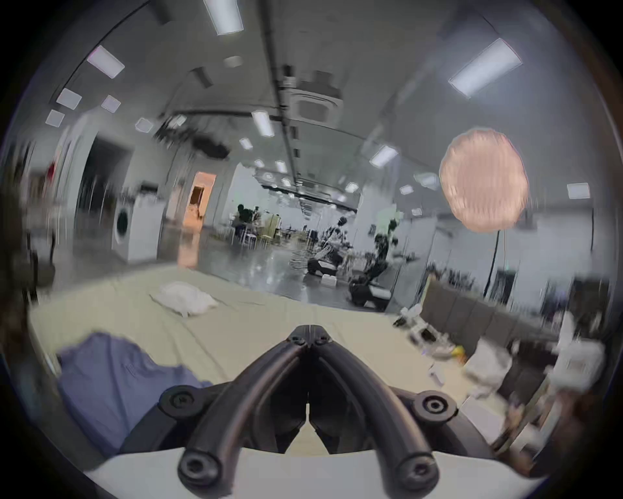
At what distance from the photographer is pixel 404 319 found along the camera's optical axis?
1.09 metres

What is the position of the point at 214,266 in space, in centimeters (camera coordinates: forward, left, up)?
(283.6, 165.8, -27.1)

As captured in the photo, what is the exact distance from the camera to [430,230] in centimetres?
273.6

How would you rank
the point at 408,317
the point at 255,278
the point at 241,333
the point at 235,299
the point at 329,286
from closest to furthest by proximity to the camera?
the point at 241,333 < the point at 235,299 < the point at 408,317 < the point at 255,278 < the point at 329,286

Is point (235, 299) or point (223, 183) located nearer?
point (235, 299)

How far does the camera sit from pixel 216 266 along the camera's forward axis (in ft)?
9.27

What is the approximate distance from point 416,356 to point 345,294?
2.43 metres

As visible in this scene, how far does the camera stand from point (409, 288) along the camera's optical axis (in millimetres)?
3133

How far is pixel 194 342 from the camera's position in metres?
0.48

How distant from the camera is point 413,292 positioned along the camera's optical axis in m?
2.95

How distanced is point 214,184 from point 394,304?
7.25 meters

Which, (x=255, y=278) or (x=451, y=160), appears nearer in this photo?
(x=451, y=160)

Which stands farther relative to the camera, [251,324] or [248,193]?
[248,193]

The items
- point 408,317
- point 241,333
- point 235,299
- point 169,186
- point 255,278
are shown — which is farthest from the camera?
point 169,186

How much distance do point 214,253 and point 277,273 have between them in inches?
59.33

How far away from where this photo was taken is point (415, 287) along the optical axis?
290.3 cm

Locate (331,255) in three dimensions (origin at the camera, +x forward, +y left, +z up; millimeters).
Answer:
(4534, -470, -130)

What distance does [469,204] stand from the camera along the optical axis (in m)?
1.16

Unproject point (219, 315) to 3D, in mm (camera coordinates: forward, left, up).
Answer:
(703, 403, -282)

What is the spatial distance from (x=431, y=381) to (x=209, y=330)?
0.87m

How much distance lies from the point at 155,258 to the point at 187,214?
521.0 cm

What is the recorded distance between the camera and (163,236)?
3759 millimetres

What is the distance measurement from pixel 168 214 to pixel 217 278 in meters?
7.20
